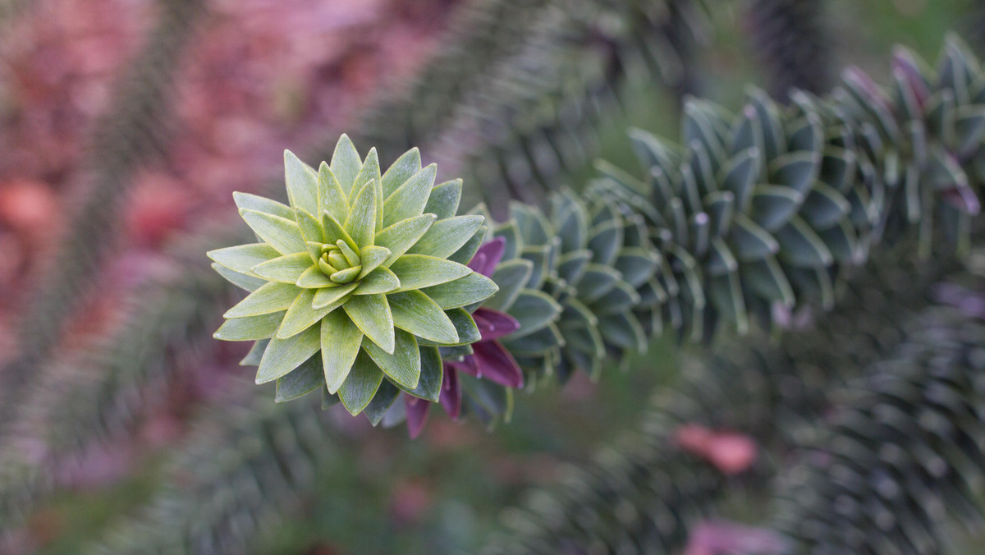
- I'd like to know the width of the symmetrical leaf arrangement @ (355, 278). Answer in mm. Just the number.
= 81
